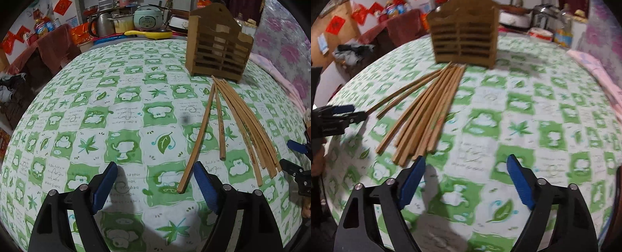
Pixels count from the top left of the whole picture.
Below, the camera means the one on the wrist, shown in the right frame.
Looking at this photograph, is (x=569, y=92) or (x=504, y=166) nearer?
(x=504, y=166)

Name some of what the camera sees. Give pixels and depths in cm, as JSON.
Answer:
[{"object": "holder", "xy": [464, 35], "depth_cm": 19.7}]

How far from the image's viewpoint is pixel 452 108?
0.170 meters

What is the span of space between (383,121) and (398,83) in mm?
112

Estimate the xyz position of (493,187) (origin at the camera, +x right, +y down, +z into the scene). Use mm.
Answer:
(25, 59, 104)

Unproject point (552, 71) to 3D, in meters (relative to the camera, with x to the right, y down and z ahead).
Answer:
(0.216, -0.138, 0.231)

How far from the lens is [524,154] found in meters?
0.121

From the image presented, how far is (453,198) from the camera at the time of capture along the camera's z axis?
0.100 metres

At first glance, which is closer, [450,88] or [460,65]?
[450,88]

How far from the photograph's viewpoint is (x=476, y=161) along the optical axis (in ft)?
0.400

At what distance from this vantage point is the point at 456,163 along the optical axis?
0.400 feet

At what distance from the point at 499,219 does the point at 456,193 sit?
0.048 m

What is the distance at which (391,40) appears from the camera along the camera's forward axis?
1151 millimetres

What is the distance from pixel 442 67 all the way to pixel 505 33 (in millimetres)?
554

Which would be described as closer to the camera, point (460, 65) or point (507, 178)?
point (507, 178)

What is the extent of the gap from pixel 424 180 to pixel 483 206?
6.3 cm

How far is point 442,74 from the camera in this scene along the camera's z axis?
0.743 feet

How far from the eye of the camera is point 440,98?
184 millimetres
